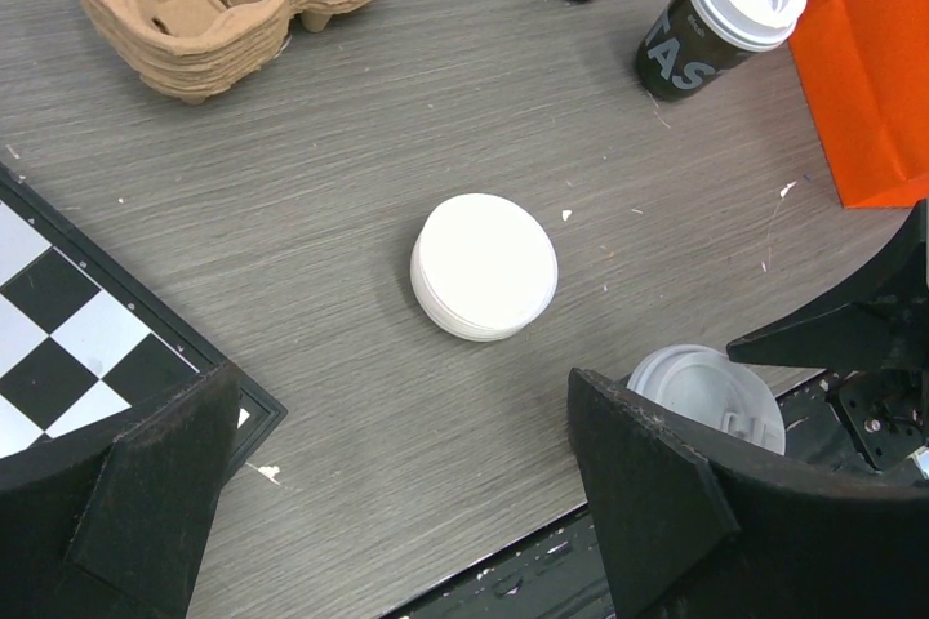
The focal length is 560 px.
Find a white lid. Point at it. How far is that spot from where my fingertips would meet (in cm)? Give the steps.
Where the fingertips would meet: pixel (402, 380), depth ≈ 14.9 cm
White lid: pixel (485, 252), depth ≈ 34.9 cm
Ahead = object depth - fingertip depth = 34.9 - 14.9 = 20.0 cm
Right of the fingertips ≈ 4.9 cm
Down from the fingertips ≈ -5.6 cm
Total distance = sqrt(ahead^2 + right^2 + down^2) = sqrt(20.0^2 + 4.9^2 + (-5.6)^2) = 21.3 cm
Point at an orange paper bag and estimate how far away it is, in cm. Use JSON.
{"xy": [872, 48], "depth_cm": 47.8}
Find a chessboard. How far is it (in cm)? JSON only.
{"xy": [22, 341], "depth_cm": 28.9}
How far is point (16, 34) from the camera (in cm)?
35.1
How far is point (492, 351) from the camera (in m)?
0.38
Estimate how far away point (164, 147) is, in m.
0.36
